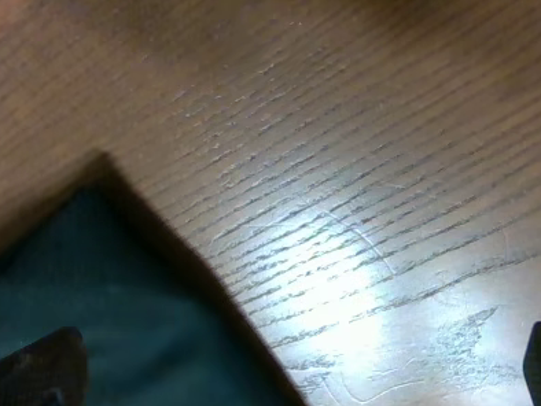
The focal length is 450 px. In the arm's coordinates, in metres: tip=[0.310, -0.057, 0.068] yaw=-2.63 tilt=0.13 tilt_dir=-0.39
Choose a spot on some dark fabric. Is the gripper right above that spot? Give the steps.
Dark fabric: at (183, 392)
Spot straight below the gripper: (320, 220)
Offset right in the picture ≈ -0.064 m
Offset up in the picture ≈ -0.090 m
Picture right, in the arm's axes = (cos(yaw), sin(yaw)) = (cos(-2.63), sin(-2.63)) = (-0.872, -0.490)
Picture up, in the arm's axes = (-sin(yaw), cos(yaw)) = (0.490, -0.872)
Move = offset right * picture right + offset up * picture up = -0.064 * (-0.872, -0.490) + (-0.090) * (0.490, -0.872) = (0.012, 0.110) m
Goal = tip + move = (0.310, -0.057) + (0.012, 0.110) = (0.322, 0.053) m
Distance to move = sqrt(0.012^2 + 0.110^2) = 0.111 m
Lined up (within 0.02 m)? 0.111 >= 0.02, so no
